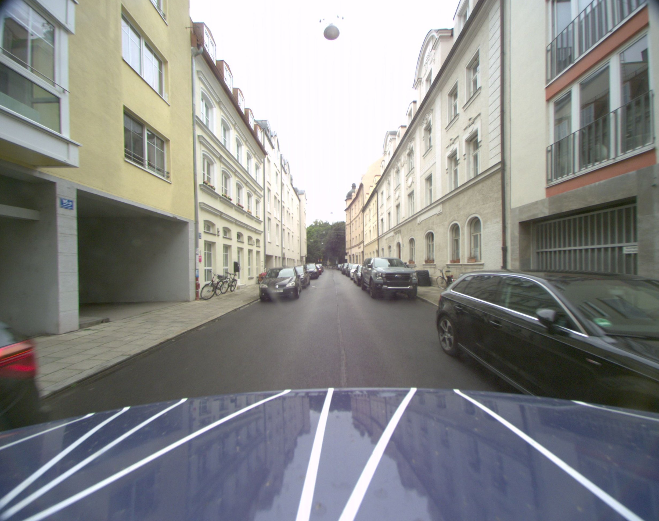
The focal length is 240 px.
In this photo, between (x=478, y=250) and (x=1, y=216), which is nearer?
(x=1, y=216)

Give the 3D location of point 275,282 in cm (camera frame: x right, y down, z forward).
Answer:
(-237, 99, 1078)

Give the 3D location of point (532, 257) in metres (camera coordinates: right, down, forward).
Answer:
(6.39, -0.09, 7.64)

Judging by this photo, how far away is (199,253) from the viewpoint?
34.1 ft

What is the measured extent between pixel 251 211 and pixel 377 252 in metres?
19.7

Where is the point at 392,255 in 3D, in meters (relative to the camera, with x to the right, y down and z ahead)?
(6.21, -0.47, 24.03)

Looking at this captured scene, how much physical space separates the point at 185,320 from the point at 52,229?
3661 millimetres

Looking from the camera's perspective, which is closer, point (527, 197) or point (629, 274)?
point (629, 274)

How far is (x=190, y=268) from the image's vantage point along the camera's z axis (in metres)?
9.64

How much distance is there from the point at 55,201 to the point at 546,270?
12345 mm

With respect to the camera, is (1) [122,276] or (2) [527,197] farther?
(1) [122,276]

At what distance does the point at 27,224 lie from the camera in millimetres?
4860

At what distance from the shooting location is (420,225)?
53.7 ft

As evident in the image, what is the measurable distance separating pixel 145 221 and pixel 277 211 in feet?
55.2

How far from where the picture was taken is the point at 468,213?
417 inches

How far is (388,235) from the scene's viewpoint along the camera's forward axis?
84.4 ft

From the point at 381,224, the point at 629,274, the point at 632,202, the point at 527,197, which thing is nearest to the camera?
the point at 632,202

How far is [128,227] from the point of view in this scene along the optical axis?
30.8 ft

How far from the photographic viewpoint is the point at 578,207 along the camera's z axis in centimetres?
585

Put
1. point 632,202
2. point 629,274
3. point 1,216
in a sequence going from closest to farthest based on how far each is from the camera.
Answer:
point 1,216 < point 632,202 < point 629,274

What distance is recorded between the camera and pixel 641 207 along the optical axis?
4.61 metres

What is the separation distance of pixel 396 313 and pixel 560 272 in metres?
4.67

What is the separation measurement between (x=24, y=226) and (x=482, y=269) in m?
12.8
